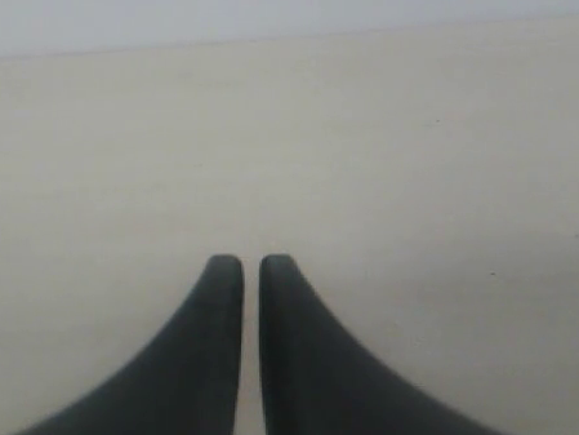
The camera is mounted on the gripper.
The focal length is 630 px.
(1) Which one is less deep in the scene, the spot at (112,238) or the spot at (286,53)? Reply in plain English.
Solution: The nearer to the camera, of the spot at (112,238) and the spot at (286,53), is the spot at (112,238).
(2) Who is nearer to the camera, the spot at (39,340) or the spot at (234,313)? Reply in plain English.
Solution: Comparing the spot at (39,340) with the spot at (234,313), the nearer to the camera is the spot at (234,313).
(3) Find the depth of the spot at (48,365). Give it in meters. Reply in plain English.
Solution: The spot at (48,365) lies at roughly 0.34 m from the camera.
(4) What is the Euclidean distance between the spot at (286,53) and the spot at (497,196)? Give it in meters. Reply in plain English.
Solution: Going straight from the spot at (286,53) to the spot at (497,196) covers 0.28 m.
